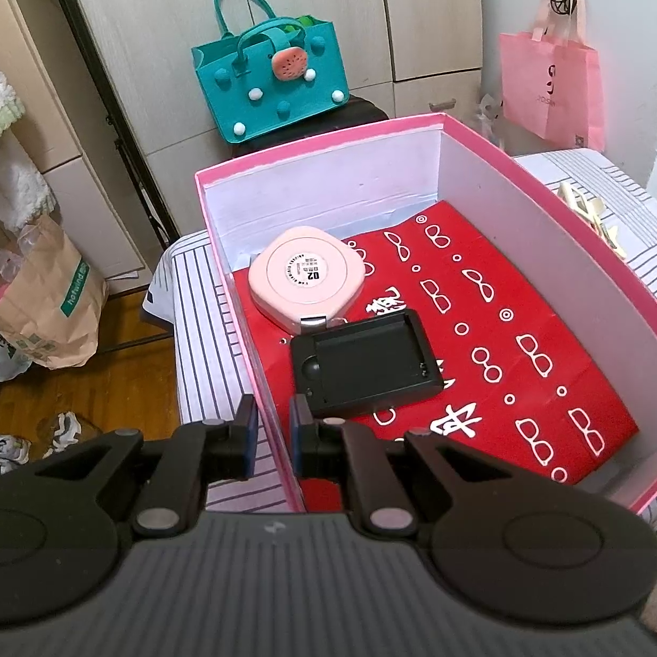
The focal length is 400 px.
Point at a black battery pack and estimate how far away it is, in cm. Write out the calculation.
Pixel: (372, 365)
Opposite edges: (295, 384), (431, 350)
Size in pixels = √((431 - 295)² + (384 - 350)²) = 140 px
Physical size ≈ 9.1 cm
Depth = focal length · physical size / size in pixels = 400 · 9.1 / 140 = 26.0 cm
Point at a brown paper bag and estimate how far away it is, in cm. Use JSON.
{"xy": [49, 310], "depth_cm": 87.6}
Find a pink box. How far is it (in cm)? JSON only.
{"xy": [366, 177], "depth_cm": 30.6}
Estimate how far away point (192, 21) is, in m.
0.710
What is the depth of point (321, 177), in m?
0.297
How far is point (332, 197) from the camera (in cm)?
31.2
